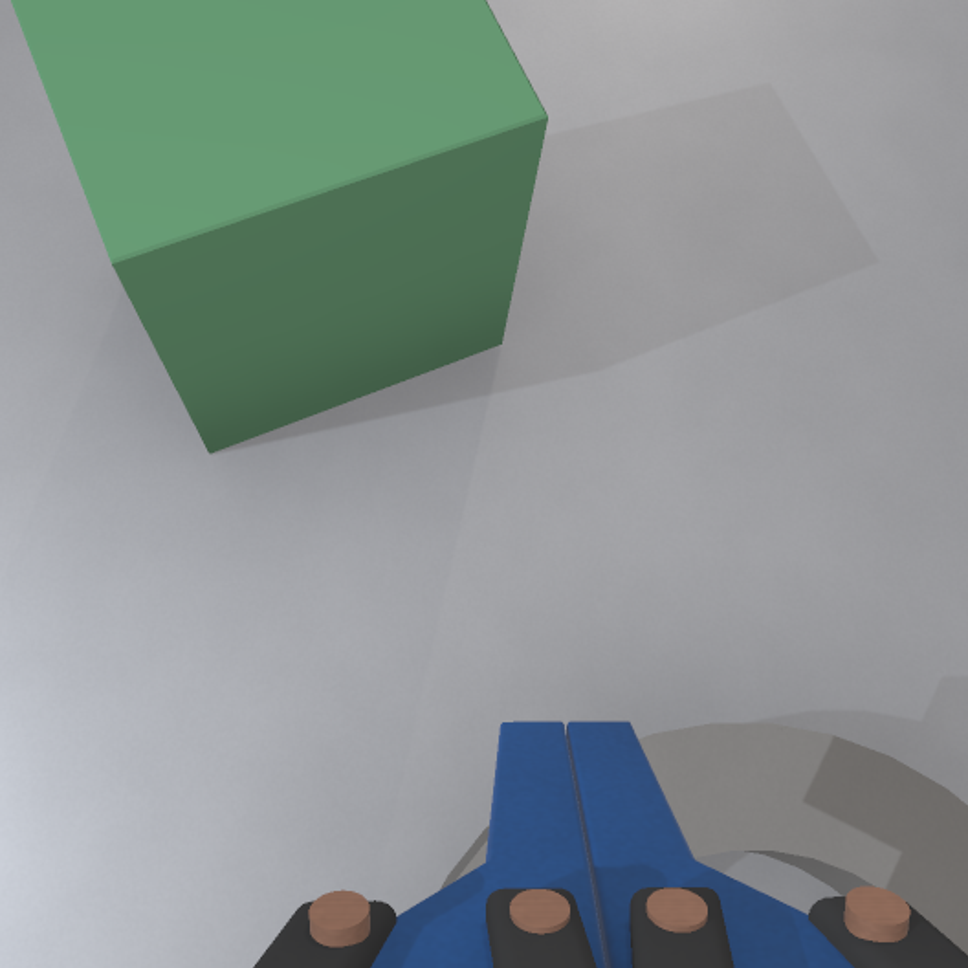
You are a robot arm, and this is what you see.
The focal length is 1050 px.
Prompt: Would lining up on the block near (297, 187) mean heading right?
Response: No.

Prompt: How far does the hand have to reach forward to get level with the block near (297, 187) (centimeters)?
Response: ~4.5 centimeters.

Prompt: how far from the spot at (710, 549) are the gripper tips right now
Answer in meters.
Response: ~0.101 meters.

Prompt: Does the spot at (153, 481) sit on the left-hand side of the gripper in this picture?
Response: Yes.

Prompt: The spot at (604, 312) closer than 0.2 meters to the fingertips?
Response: Yes.

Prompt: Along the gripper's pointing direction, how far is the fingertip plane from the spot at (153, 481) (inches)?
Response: ~3.7 inches.

